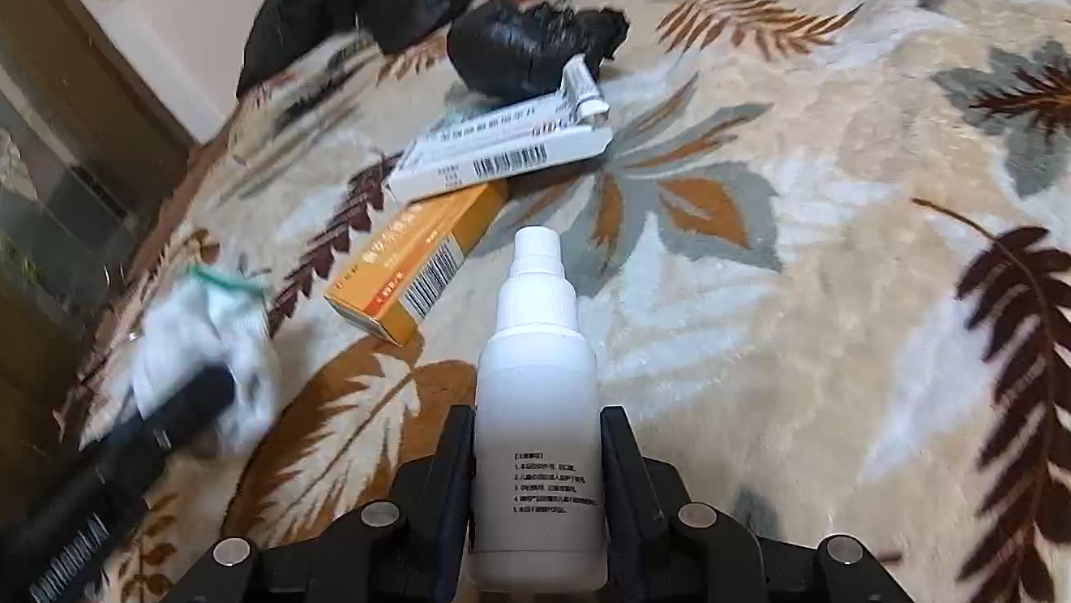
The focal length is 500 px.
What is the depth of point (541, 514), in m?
0.093
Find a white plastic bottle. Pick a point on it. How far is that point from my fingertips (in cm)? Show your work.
Where the fingertips would meet: pixel (536, 427), depth ≈ 12.9 cm
White plastic bottle: pixel (537, 420), depth ≈ 10.2 cm
Ahead = object depth − fingertip depth = 10.2 − 12.9 = -2.7 cm
Right of the fingertips ≈ 0.0 cm
Down from the fingertips ≈ -0.9 cm
Distance = √(ahead² + right² + down²) = √((-2.7)² + 0.0² + (-0.9)²) = 2.8 cm
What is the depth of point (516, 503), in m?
0.094
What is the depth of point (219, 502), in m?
0.205
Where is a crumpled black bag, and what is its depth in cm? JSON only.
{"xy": [533, 43], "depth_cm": 24.7}
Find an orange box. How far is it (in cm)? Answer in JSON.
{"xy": [411, 266], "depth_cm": 22.6}
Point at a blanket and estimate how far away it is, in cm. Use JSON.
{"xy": [865, 299], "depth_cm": 14.4}
